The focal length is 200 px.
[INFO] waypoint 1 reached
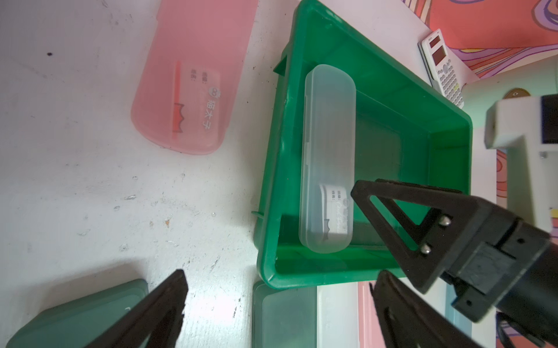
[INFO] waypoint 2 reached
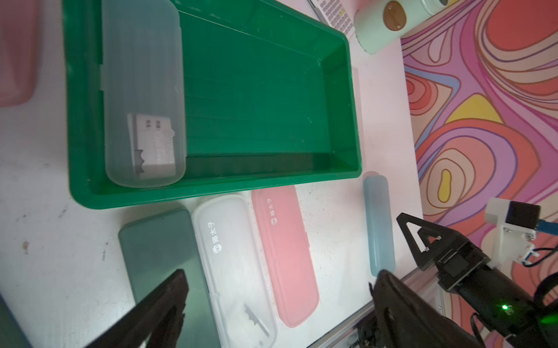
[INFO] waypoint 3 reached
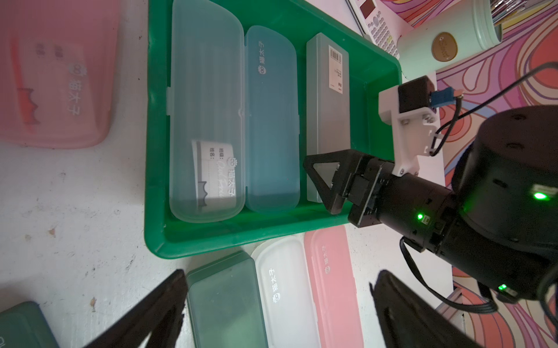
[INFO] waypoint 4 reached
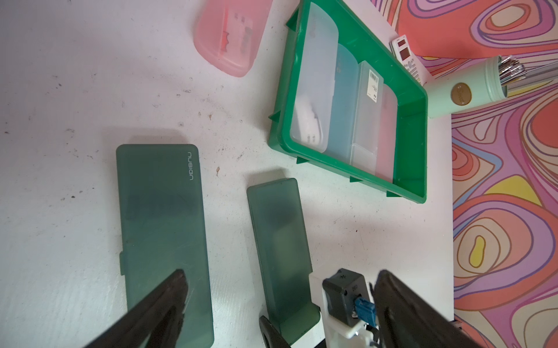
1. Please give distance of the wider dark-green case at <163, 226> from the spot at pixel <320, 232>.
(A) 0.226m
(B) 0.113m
(A)
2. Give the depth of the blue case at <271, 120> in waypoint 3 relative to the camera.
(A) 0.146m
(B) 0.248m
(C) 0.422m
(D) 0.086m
(B)
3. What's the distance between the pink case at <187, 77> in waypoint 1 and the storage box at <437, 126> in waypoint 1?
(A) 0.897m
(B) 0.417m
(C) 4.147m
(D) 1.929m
(B)
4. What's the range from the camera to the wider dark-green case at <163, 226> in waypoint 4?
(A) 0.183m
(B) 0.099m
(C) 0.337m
(A)
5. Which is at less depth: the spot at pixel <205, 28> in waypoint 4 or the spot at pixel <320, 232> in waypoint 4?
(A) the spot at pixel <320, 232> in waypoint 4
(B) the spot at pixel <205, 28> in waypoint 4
(B)
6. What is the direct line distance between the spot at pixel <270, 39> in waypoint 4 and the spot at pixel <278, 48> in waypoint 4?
0.017m
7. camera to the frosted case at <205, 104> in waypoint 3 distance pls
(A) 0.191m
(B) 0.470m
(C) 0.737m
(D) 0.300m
(A)
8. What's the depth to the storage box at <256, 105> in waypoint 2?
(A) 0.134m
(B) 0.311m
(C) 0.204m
(B)
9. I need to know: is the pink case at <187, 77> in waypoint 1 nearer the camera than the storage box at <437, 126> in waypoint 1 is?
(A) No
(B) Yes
(B)
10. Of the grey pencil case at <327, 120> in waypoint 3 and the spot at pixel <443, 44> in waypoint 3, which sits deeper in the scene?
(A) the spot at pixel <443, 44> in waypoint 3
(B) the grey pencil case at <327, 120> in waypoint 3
(A)
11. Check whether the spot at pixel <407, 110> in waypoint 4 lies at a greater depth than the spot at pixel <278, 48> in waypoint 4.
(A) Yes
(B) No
(A)
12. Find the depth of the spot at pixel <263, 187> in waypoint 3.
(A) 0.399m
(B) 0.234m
(B)
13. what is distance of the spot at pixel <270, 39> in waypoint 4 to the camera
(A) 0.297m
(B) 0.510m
(A)
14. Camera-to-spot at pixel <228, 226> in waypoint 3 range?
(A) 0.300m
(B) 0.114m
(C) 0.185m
(C)
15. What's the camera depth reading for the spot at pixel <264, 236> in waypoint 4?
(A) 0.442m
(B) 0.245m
(B)
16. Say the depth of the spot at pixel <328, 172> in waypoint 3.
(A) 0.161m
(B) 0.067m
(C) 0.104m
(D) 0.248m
(D)
